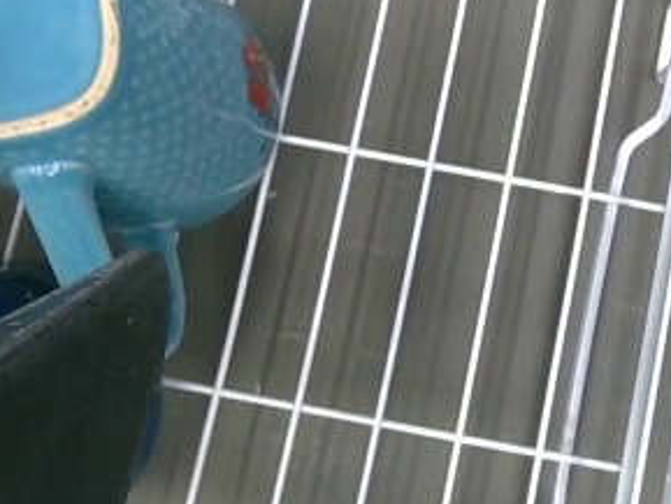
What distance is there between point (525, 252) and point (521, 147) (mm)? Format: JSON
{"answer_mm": 39}

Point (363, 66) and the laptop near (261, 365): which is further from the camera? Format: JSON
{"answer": null}

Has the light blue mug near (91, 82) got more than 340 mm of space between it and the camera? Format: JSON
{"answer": false}

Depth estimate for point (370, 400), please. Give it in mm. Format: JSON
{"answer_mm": 341}

